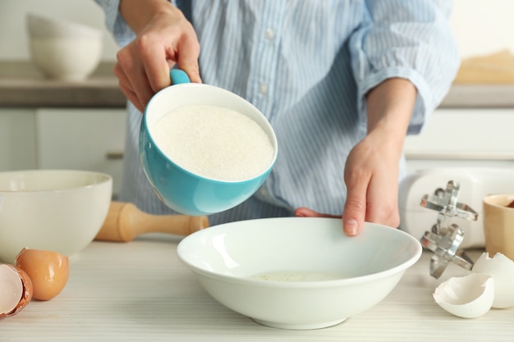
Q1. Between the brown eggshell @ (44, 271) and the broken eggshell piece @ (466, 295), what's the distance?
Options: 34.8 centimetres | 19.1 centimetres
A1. 34.8 centimetres

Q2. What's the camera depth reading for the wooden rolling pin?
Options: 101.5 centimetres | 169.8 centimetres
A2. 101.5 centimetres

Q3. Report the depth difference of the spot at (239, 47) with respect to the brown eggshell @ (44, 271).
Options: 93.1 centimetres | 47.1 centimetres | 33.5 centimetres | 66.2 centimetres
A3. 33.5 centimetres

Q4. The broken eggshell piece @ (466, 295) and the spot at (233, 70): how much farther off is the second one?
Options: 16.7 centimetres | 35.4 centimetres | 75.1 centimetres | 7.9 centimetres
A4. 35.4 centimetres

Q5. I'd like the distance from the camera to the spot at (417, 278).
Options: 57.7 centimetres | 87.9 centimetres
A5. 87.9 centimetres

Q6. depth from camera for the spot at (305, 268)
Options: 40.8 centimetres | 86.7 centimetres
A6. 86.7 centimetres

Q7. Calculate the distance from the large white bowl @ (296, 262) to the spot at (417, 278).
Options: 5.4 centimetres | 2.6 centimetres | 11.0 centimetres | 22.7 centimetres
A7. 11.0 centimetres

